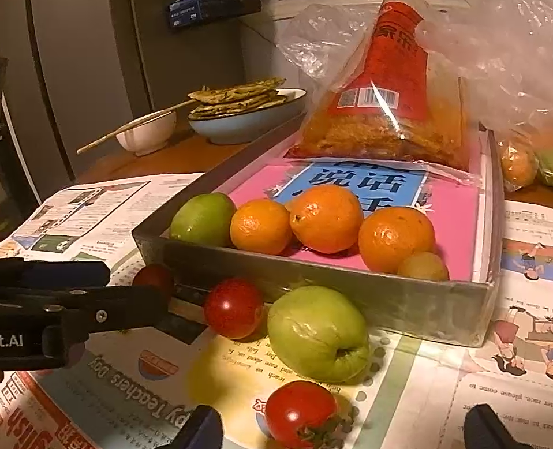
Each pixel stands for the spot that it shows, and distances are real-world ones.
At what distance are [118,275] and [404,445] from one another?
23.9 cm

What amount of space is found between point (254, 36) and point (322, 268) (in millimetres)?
1453

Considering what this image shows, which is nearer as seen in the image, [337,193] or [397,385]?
[397,385]

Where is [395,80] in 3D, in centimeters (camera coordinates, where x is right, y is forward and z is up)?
(10.6, 31.6, 14.7)

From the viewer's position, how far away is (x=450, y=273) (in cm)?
18.0

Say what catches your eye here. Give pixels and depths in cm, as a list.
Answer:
- green fruit (318, 333): 13.3 cm
- grey tray (407, 302): 14.7 cm

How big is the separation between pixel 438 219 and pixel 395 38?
0.217 metres

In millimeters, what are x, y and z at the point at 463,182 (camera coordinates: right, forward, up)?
(156, 273, 43)

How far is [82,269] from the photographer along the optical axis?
20.1cm

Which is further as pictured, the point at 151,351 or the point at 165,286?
the point at 165,286

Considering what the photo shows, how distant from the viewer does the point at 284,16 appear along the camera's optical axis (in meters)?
1.275

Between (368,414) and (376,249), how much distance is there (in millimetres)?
82

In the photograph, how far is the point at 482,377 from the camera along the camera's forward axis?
0.129 m

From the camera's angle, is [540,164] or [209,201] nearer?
[209,201]

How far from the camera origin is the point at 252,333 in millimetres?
186

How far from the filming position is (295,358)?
137 mm

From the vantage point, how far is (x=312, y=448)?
0.363 ft

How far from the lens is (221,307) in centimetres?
17.4
